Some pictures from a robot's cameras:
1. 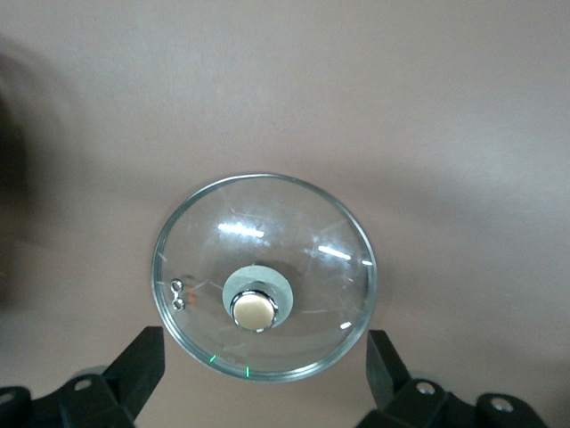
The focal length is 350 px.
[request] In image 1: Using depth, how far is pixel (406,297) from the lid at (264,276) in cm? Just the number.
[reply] 16.1
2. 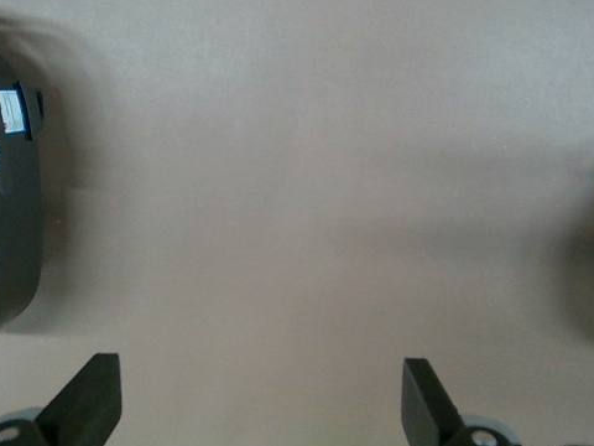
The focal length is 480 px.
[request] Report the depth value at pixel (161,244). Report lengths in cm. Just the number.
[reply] 62.6
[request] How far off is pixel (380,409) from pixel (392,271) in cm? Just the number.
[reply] 20.4
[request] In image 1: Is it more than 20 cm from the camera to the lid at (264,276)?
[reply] yes
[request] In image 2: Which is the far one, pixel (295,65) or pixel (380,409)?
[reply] pixel (380,409)
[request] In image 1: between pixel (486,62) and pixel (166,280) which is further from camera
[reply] pixel (166,280)
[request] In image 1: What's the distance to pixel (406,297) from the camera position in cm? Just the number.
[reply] 37.5
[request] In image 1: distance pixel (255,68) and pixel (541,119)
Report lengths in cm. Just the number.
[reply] 27.5
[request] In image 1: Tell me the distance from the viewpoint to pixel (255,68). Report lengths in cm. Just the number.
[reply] 32.4
